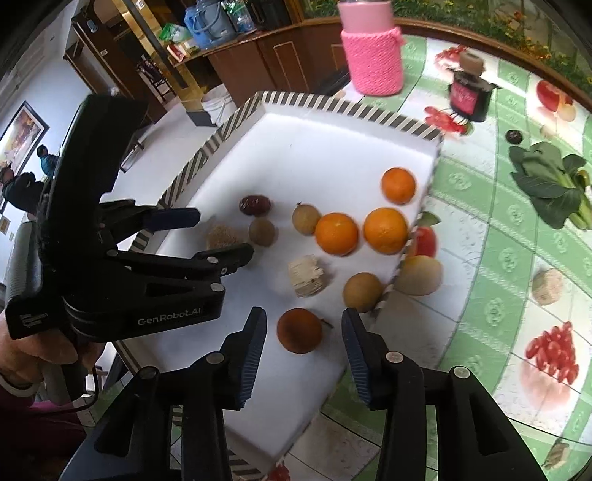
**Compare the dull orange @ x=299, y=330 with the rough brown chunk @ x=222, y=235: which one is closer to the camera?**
dull orange

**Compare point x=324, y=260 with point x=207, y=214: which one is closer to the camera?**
point x=324, y=260

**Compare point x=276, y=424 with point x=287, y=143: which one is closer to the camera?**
point x=276, y=424

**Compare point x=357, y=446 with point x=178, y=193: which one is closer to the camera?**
point x=357, y=446

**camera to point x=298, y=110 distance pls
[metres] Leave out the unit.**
0.250

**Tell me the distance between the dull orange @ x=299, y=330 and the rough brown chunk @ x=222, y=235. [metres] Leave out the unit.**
0.103

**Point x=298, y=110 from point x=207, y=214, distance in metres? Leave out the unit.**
0.160

